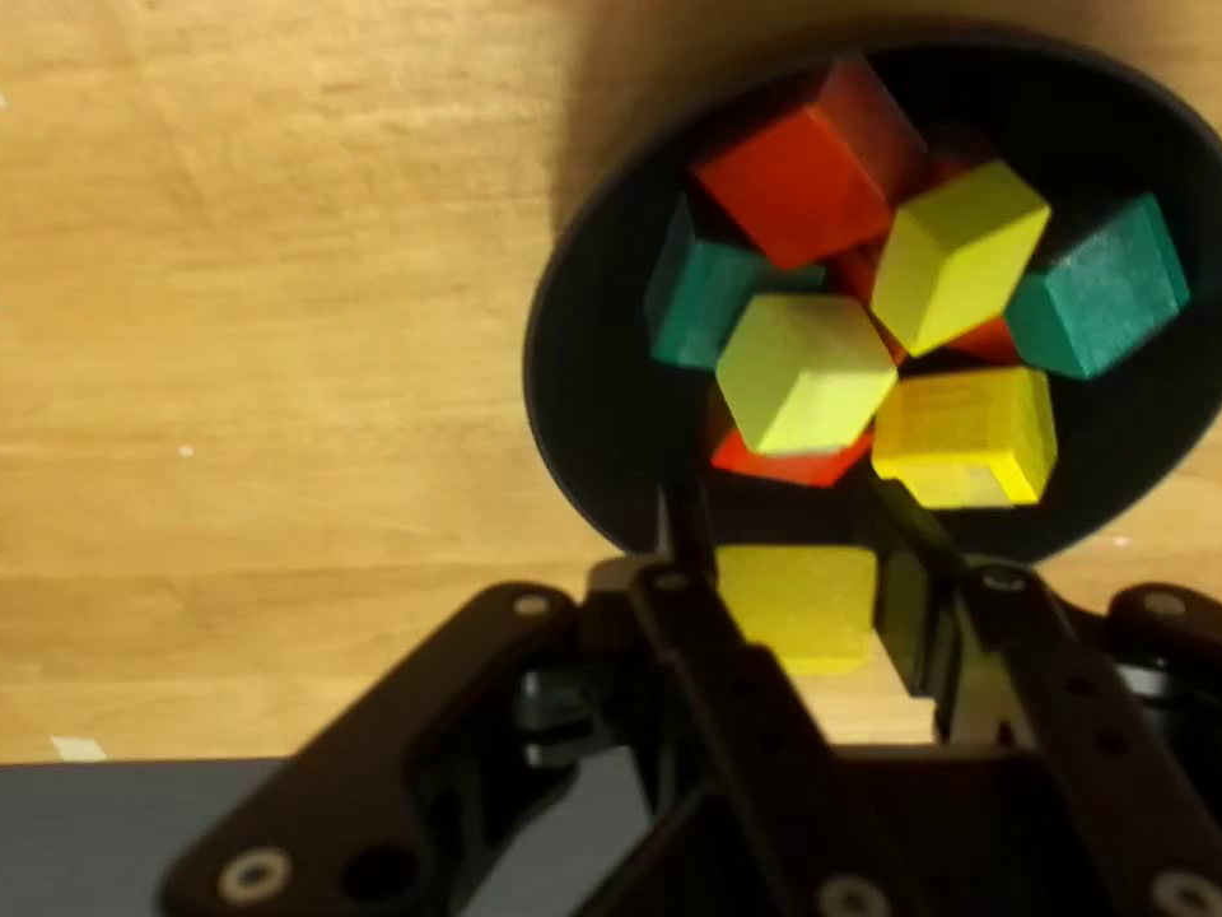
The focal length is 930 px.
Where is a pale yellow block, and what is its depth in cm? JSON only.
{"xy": [805, 368], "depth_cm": 22.5}
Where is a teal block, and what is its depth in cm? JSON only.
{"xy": [1109, 294], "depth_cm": 22.2}
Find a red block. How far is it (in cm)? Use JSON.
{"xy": [797, 185], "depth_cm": 20.9}
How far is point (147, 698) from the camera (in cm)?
44.8
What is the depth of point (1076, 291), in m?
0.220
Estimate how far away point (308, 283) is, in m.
0.285
